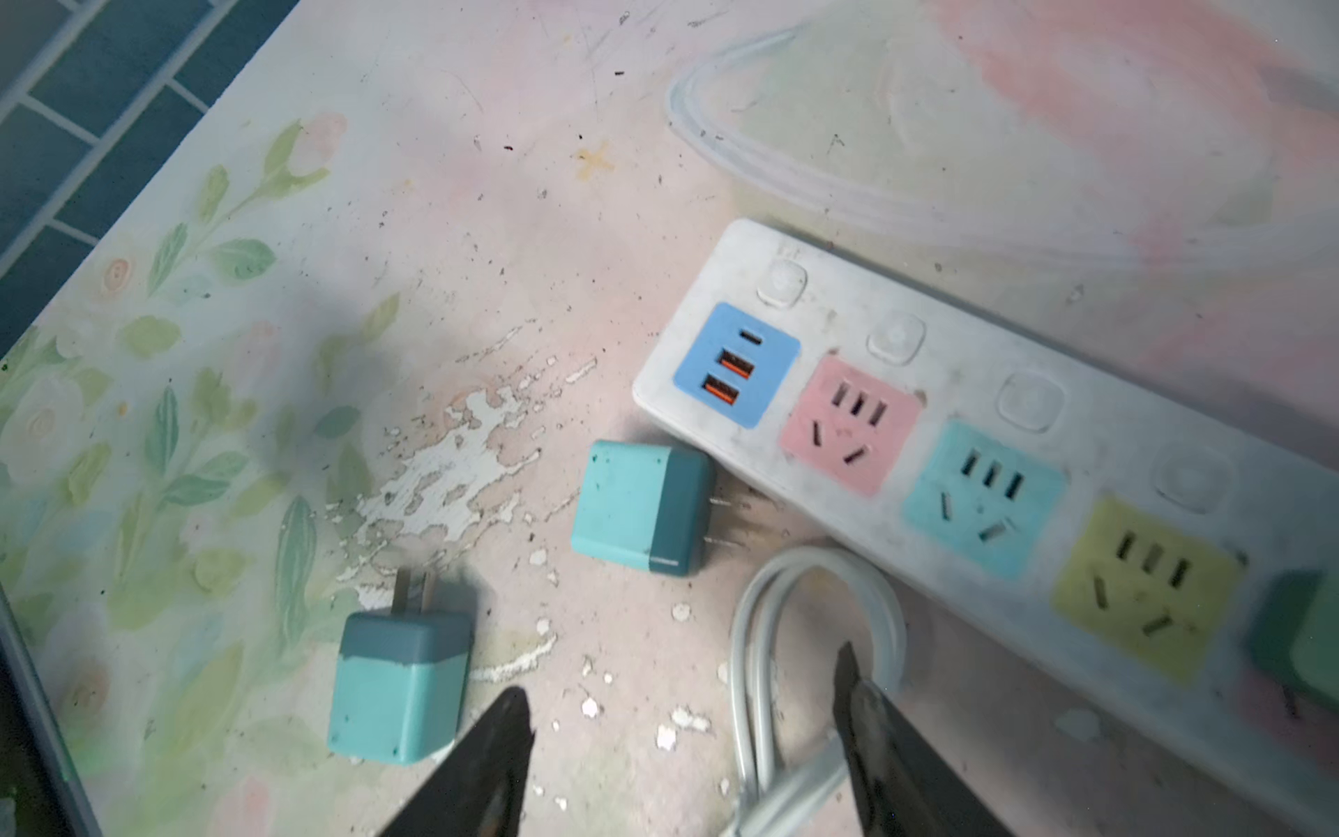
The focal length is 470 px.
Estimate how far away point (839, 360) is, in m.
0.160
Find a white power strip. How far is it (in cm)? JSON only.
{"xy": [964, 376], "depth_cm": 14.9}
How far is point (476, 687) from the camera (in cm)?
19.1
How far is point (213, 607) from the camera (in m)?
0.229
